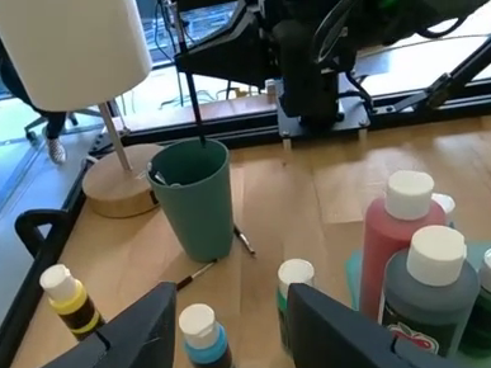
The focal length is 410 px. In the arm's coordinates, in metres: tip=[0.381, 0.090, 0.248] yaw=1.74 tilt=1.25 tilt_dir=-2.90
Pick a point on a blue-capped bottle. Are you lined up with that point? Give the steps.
Blue-capped bottle: pixel (206, 352)
Going straight down, the gripper lands: below the picture
Error right in the picture ≈ -0.039 m
Error up in the picture ≈ 0.107 m
Picture right, in the arm's axes = (cos(yaw), sin(yaw)) = (cos(1.74), sin(1.74)) = (-0.168, 0.986)
Picture up, in the arm's axes = (-sin(yaw), cos(yaw)) = (-0.986, -0.168)
Move = error right × picture right + error up × picture up = -0.039 × (-0.168, 0.986) + 0.107 × (-0.986, -0.168) = (-0.099, -0.056) m
New position = tip + move = (0.381, 0.090) + (-0.099, -0.056) = (0.282, 0.034) m
Length of the move = √((-0.099)² + (-0.056)²) = 0.114 m
Lined up (within 0.02 m)? 0.114 ≥ 0.02, so no
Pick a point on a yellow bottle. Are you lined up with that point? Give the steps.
Yellow bottle: pixel (69, 301)
Going straight down, the gripper lands: below the picture
Error right in the picture ≈ -0.165 m
Error up in the picture ≈ 0.176 m
Picture right, in the arm's axes = (cos(yaw), sin(yaw)) = (cos(1.74), sin(1.74)) = (-0.168, 0.986)
Picture up, in the arm's axes = (-sin(yaw), cos(yaw)) = (-0.986, -0.168)
Move = error right × picture right + error up × picture up = -0.165 × (-0.168, 0.986) + 0.176 × (-0.986, -0.168) = (-0.146, -0.192) m
New position = tip + move = (0.381, 0.090) + (-0.146, -0.192) = (0.235, -0.102) m
Length of the move = √((-0.146)² + (-0.192)²) = 0.241 m
Lined up (within 0.02 m)? 0.241 ≥ 0.02, so no
